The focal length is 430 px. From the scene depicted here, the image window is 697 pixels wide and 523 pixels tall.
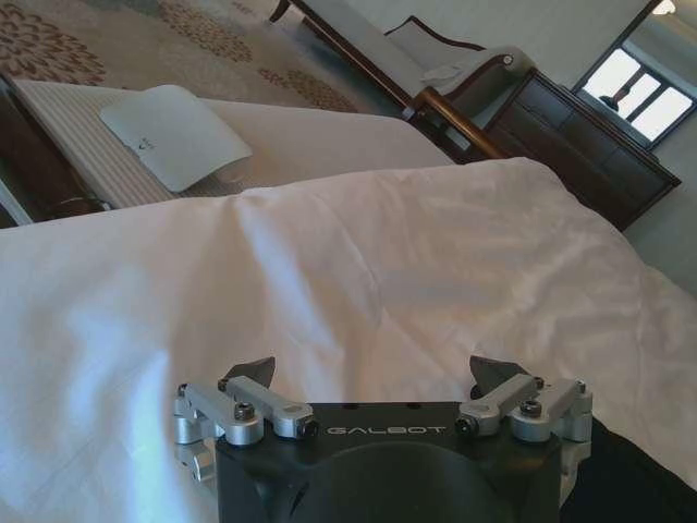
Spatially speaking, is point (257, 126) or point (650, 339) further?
point (257, 126)

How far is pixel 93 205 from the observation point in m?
0.352

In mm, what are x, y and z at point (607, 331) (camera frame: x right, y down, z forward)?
(410, 105, 687)

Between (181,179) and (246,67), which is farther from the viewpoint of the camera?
(246,67)

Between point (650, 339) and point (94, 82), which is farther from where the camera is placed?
point (94, 82)

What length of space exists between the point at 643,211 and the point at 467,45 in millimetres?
1762

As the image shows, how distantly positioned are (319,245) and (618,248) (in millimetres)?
1127

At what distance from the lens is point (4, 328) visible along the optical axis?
20.7cm

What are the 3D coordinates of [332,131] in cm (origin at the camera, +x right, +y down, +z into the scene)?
(-5.1, -37.0, 117.4)

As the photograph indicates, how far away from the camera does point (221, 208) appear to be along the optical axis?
341 millimetres

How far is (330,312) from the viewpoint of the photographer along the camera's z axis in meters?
0.346

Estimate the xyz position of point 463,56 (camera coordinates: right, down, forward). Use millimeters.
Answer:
(849, -1596, 3246)

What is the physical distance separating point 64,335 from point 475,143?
5.473 ft

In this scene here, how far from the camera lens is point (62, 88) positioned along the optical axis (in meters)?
0.672

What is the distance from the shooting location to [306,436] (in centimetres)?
12.2

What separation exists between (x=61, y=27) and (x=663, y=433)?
219.1cm

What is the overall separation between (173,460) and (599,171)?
121.00 inches

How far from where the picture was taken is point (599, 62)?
9.522ft

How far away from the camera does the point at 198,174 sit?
0.655 m

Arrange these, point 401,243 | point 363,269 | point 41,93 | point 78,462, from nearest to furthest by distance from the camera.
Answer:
point 78,462 < point 363,269 < point 401,243 < point 41,93

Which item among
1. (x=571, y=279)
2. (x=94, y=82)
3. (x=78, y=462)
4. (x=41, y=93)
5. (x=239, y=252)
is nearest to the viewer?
(x=78, y=462)

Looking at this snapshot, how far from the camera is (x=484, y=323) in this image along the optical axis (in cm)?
49.1

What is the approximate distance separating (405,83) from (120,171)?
2640 mm
